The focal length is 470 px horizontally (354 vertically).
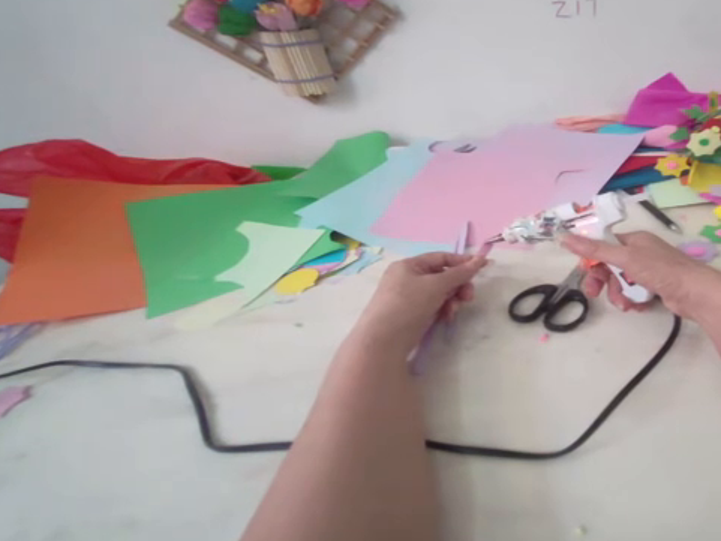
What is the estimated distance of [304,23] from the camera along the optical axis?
2.067 ft

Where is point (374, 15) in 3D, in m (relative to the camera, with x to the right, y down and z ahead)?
(0.008, -0.465, 0.608)

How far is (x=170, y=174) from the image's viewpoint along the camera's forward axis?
2.251 ft

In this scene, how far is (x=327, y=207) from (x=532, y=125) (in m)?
0.352

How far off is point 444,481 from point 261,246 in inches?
15.33

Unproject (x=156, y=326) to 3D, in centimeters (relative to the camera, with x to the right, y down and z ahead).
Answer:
(-17.2, 6.0, 52.9)

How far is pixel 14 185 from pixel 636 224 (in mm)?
661

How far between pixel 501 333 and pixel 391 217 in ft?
0.849

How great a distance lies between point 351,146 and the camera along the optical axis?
0.742 meters

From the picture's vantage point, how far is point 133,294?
0.600 meters

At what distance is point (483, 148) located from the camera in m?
0.639

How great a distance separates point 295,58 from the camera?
0.650 meters

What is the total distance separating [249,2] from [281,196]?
1.053 feet

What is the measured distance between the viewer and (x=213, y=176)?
68.5 cm

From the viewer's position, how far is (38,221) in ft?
2.045

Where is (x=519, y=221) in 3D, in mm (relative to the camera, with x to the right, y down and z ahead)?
(123, -49, 359)

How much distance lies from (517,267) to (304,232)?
26.3cm

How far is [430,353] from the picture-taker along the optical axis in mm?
382
